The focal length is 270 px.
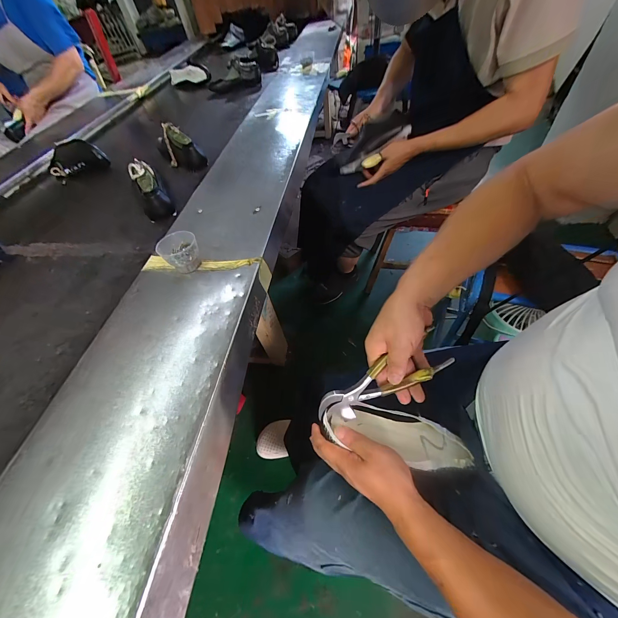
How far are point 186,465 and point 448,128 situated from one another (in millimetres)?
914

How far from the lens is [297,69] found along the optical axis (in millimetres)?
1142

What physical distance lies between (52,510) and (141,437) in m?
0.099

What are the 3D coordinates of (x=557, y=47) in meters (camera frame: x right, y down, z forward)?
(0.535, -0.563, 0.587)

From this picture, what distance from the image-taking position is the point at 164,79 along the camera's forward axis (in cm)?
144.1

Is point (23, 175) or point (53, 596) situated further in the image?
point (23, 175)

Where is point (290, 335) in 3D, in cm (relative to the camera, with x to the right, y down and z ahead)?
(-7.9, 11.2, 116.4)

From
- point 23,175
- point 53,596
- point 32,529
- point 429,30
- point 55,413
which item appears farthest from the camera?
point 23,175

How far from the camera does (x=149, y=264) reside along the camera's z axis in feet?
1.650

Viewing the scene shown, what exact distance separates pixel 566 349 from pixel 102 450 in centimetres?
51.2

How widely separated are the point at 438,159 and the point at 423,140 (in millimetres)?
71

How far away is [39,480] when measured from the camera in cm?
30.3

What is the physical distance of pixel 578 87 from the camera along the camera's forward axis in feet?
5.258

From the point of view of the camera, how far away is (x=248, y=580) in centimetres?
75.2

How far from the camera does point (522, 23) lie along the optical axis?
1.937ft

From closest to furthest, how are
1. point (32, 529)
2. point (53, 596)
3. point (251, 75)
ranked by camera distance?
point (53, 596)
point (32, 529)
point (251, 75)

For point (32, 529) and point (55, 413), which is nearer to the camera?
point (32, 529)

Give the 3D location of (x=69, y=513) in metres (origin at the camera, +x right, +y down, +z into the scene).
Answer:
(-0.248, 0.212, 0.282)

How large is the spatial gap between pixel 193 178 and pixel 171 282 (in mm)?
473

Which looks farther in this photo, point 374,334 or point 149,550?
point 374,334

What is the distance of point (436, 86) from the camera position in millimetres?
746

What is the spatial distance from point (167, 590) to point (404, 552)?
0.865 ft

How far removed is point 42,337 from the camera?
0.482m
